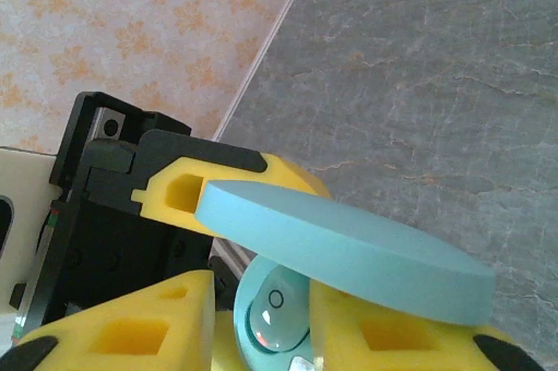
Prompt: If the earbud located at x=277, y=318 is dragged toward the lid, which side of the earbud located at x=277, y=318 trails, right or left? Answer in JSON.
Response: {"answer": "left"}

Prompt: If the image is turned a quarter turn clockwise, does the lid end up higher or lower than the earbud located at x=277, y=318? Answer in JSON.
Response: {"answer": "lower"}

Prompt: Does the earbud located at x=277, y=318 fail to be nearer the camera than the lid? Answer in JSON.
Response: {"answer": "yes"}

